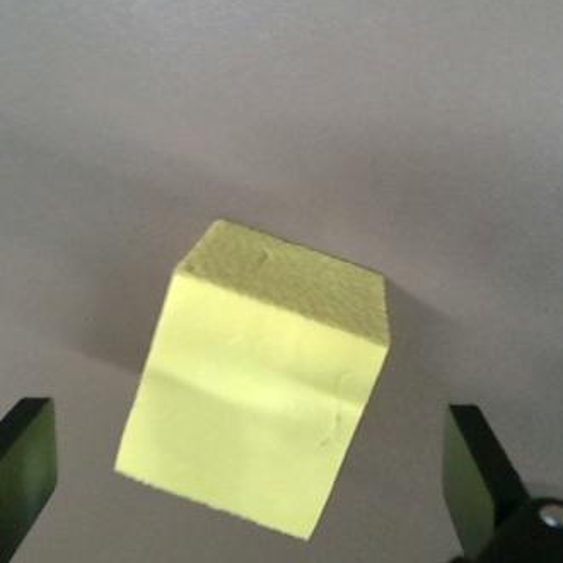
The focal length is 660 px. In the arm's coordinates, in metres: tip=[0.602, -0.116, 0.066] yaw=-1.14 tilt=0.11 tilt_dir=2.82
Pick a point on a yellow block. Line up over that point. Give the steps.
Yellow block: at (256, 376)
Spot straight below the gripper: (257, 411)
Offset right in the picture ≈ 0.000 m
Offset up in the picture ≈ 0.010 m
Picture right, in the arm's axes = (cos(yaw), sin(yaw)) = (cos(-1.14), sin(-1.14)) = (0.418, -0.909)
Picture up, in the arm's axes = (-sin(yaw), cos(yaw)) = (0.909, 0.418)
Move = offset right × picture right + offset up × picture up = 0.000 × (0.418, -0.909) + 0.010 × (0.909, 0.418) = (0.009, 0.004) m
Target = tip + move = (0.602, -0.116) + (0.009, 0.004) = (0.611, -0.112) m
Length of the move = √(0.009² + 0.004²) = 0.010 m
Lined up before moving (within 0.02 m)? 0.010 < 0.02, so yes
